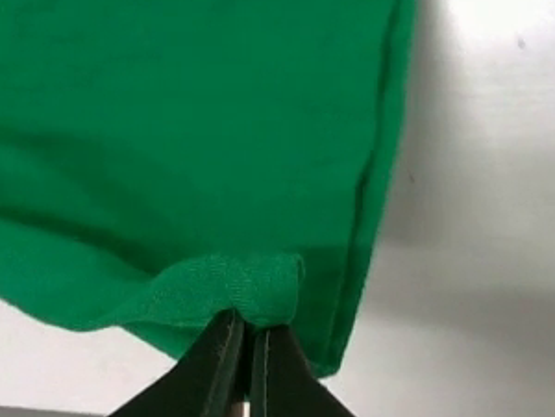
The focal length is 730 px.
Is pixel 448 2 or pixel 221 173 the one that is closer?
pixel 448 2

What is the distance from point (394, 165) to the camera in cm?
22.7

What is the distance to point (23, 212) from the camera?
0.860 feet

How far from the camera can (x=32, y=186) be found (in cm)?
26.5

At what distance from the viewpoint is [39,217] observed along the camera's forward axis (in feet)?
0.85

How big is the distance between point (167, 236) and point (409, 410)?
0.11 meters

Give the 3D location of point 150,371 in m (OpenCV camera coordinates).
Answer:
(-0.052, 0.067, 0.295)

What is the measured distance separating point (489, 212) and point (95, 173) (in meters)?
0.14

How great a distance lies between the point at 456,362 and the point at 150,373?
12.5cm

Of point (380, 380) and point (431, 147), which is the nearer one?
point (431, 147)

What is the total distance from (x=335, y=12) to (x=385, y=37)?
17 mm

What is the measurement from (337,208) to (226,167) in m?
0.04

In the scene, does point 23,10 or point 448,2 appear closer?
point 448,2

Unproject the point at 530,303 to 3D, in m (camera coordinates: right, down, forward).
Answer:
(0.080, 0.030, 0.227)

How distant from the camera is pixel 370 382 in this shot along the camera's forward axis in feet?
0.85

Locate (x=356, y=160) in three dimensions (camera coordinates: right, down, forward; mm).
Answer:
(24, -15, 226)

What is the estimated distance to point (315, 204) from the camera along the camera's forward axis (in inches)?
9.06

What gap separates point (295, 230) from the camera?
0.23m

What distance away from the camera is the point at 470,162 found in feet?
0.72

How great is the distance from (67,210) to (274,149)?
0.08m

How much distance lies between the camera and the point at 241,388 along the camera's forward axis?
0.411 feet
